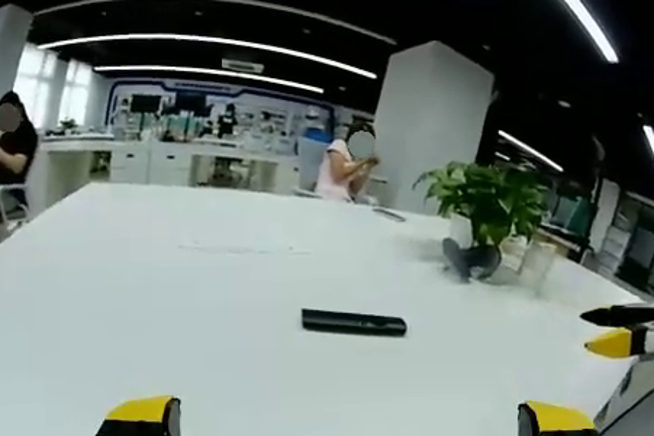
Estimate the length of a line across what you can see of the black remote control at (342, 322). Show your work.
Real size ≈ 15.2 cm
Edges: (301, 319), (407, 328)
Size in pixels = √((407 - 301)² + (328 - 319)²) = 106 px
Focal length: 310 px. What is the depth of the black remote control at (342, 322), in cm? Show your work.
Depth = focal length · real size / size in pixels = 310 · 15.2 / 106 = 44.5 cm
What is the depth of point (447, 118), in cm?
281.3
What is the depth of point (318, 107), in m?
4.74
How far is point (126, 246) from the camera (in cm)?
46.7
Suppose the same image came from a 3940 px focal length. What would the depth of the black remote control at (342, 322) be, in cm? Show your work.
Depth = focal length · real size / size in pixels = 3940 · 15.2 / 106 = 565.0 cm
